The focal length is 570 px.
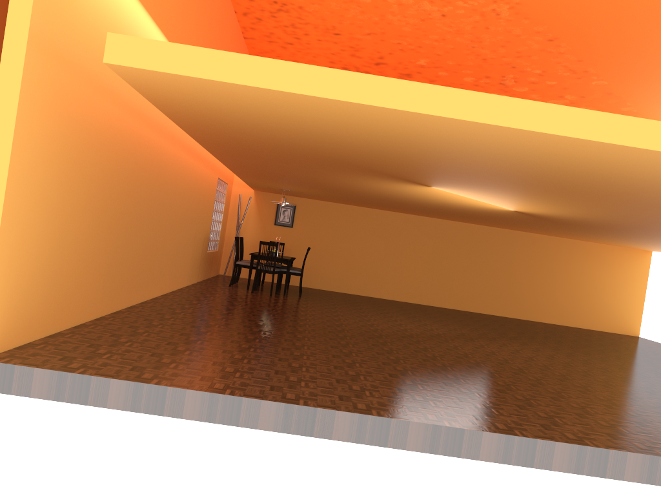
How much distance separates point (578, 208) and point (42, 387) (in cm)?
551

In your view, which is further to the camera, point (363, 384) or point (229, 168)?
point (229, 168)

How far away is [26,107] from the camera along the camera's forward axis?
3.22 meters

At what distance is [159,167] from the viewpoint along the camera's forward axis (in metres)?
5.98

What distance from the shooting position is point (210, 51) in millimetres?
3157

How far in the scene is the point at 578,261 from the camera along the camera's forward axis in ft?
37.2

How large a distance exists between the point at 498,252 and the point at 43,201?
30.4 feet

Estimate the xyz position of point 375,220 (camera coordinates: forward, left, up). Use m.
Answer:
(11.20, -0.88, 0.54)

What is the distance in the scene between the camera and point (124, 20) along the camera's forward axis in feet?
14.6

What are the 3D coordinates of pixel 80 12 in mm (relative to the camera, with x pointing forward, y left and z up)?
(3698, 1616, 1520)

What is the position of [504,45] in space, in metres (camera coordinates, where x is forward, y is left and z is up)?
(8.45, -2.57, 2.99)

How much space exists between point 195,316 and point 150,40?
314 cm

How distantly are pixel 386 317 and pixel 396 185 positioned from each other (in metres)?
2.17

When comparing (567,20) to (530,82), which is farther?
(530,82)

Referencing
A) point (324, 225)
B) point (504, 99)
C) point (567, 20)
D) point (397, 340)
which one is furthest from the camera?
point (324, 225)

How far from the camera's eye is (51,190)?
367cm

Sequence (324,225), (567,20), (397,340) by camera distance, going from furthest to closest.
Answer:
(324,225)
(567,20)
(397,340)

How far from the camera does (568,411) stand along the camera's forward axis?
4.03m

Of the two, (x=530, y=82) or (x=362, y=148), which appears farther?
(x=530, y=82)

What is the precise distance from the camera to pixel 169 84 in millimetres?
3430

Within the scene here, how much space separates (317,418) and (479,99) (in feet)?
6.57

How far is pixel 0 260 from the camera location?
3.20 meters

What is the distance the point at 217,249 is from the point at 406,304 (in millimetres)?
3663
